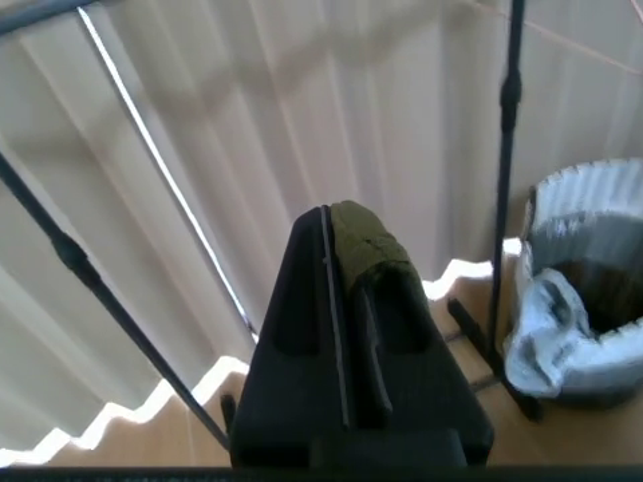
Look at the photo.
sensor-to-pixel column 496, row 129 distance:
1.054 metres.
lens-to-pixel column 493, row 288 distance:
1.025 metres.
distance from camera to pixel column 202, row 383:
1.294 metres.
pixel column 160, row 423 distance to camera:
1.269 metres.
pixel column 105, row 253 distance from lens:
0.908 metres.
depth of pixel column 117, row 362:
1.162 metres.
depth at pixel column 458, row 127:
1.012 metres.
